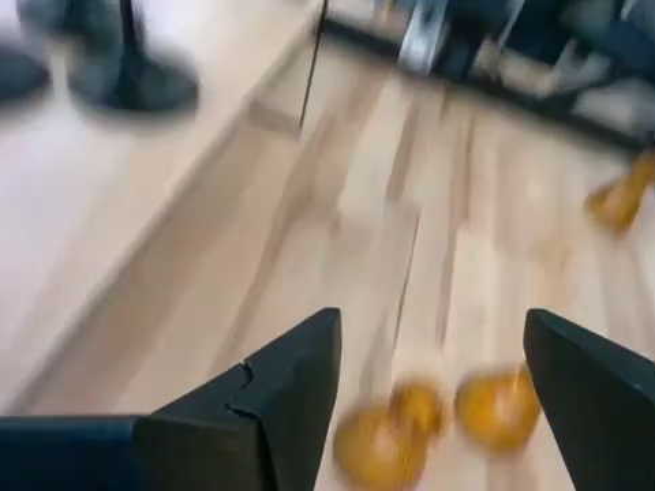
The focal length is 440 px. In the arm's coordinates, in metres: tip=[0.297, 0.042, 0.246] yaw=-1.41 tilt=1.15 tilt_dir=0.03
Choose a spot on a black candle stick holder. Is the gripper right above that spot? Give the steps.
Black candle stick holder: at (123, 81)
Going straight down, the gripper lands: below the picture
Offset right in the picture ≈ -0.150 m
Offset up in the picture ≈ 0.174 m
Picture right, in the arm's axes = (cos(yaw), sin(yaw)) = (cos(-1.41), sin(-1.41)) = (0.160, -0.987)
Picture up, in the arm's axes = (-sin(yaw), cos(yaw)) = (0.987, 0.160)
Move = offset right × picture right + offset up × picture up = -0.150 × (0.160, -0.987) + 0.174 × (0.987, 0.160) = (0.148, 0.176) m
New position = tip + move = (0.297, 0.042) + (0.148, 0.176) = (0.445, 0.218) m
Length of the move = √(0.148² + 0.176²) = 0.230 m
Lined up (within 0.02 m)? 0.230 ≥ 0.02, so no
